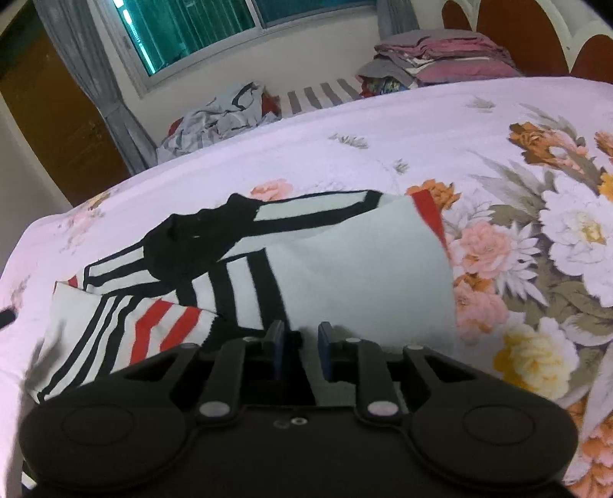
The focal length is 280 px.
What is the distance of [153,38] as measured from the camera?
1.250m

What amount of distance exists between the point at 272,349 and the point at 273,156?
0.325 metres

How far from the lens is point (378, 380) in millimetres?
69

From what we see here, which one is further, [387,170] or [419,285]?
[387,170]

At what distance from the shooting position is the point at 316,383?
0.150 meters

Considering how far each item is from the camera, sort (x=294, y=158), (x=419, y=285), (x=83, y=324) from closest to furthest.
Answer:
(x=419, y=285) < (x=83, y=324) < (x=294, y=158)

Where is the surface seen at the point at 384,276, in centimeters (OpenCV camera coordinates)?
(5.9, 1.1, 19.2)

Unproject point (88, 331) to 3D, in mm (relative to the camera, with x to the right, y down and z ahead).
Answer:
(-235, 79, 249)

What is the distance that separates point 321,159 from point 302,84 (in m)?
1.542

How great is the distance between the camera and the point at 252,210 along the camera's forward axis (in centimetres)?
29.2

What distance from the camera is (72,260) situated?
390 mm

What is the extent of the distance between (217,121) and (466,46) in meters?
1.102

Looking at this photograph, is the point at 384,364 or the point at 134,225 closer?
the point at 384,364

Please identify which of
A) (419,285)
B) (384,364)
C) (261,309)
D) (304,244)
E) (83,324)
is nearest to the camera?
(384,364)

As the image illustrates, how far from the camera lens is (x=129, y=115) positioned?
58.59 inches

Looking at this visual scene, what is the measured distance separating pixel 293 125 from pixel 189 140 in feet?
3.009

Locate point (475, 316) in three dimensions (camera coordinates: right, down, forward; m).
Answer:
(0.117, 0.037, 0.162)

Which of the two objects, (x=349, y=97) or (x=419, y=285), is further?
(x=349, y=97)

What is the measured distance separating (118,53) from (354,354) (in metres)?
2.168

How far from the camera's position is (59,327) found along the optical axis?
27.9cm

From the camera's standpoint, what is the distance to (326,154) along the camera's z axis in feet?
1.105

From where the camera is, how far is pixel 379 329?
0.170 metres

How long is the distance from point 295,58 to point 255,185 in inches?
61.65
